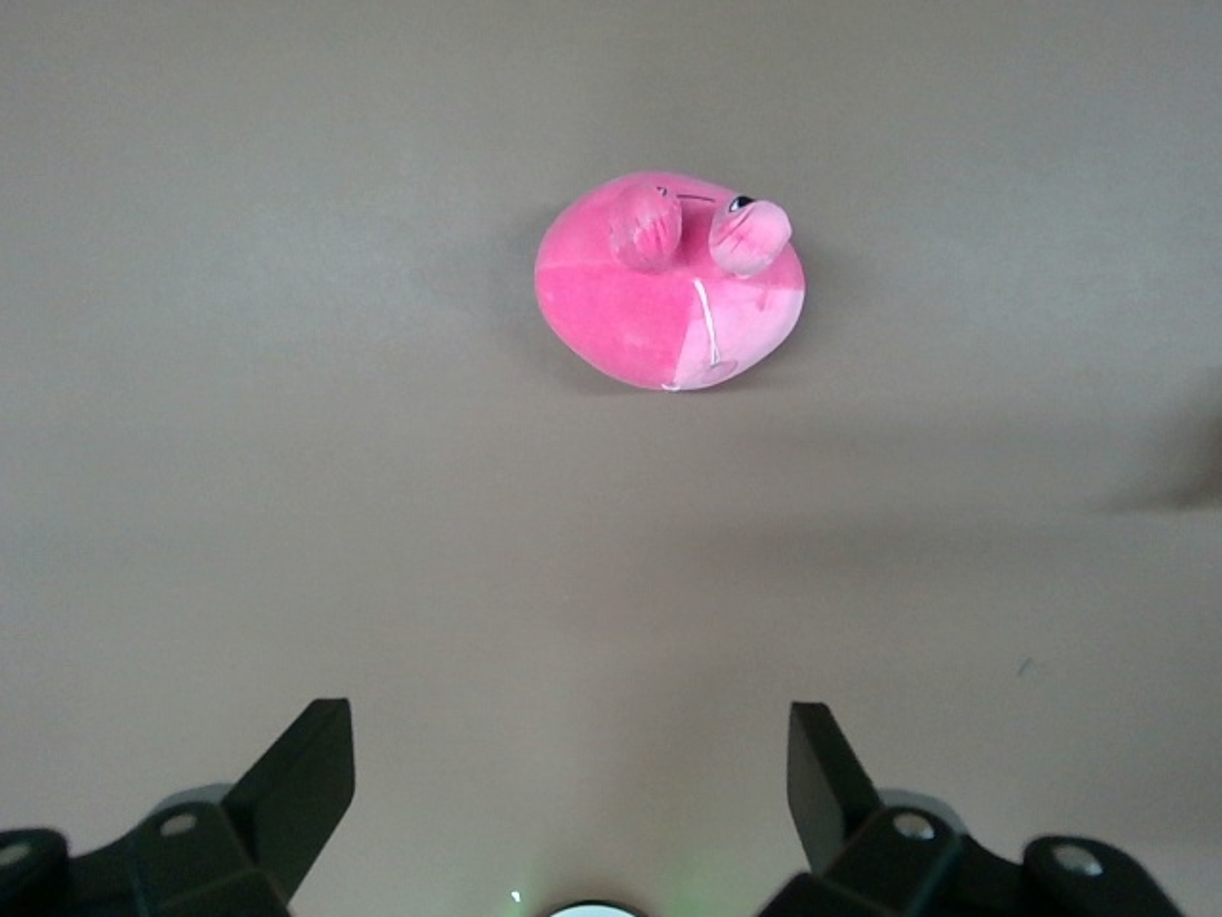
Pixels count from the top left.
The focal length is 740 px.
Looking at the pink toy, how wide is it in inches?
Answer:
around 7 in
